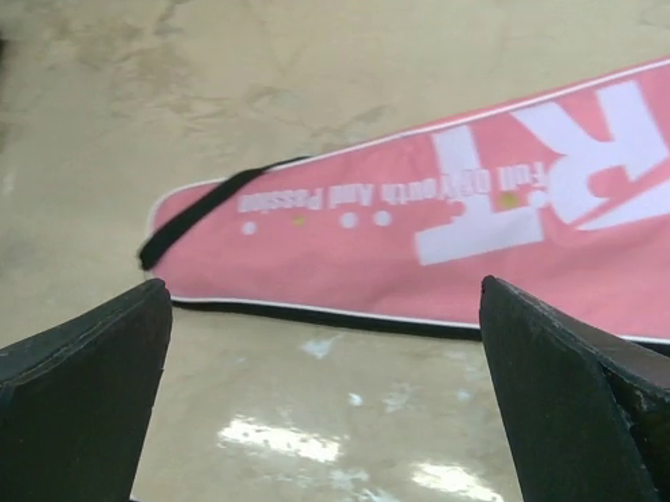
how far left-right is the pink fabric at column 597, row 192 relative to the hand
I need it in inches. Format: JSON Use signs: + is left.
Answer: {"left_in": -7.0}
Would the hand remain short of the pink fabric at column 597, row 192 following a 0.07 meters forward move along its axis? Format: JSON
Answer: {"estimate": true}
